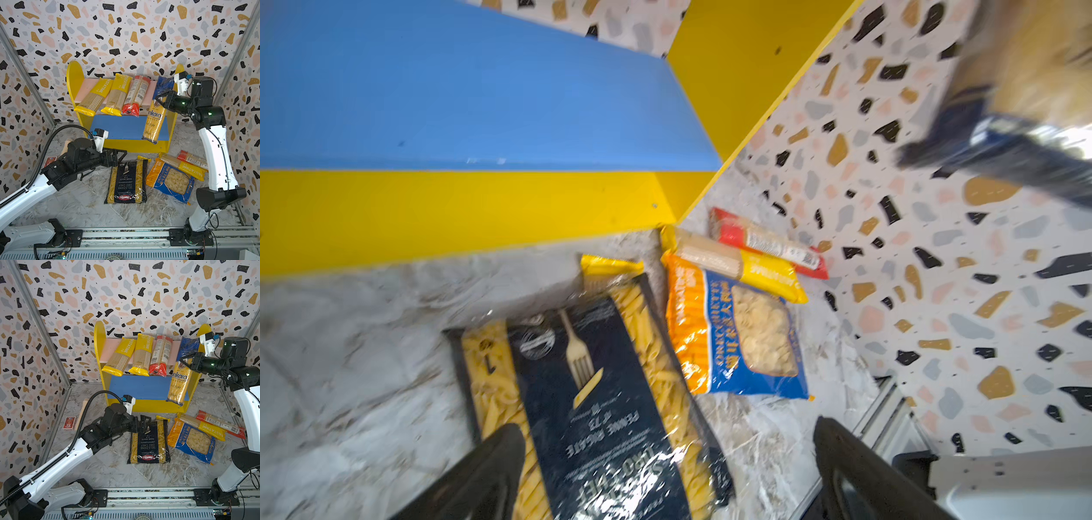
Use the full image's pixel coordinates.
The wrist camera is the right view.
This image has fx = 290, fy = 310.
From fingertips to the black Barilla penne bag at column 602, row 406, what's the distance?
That's about 199 mm.
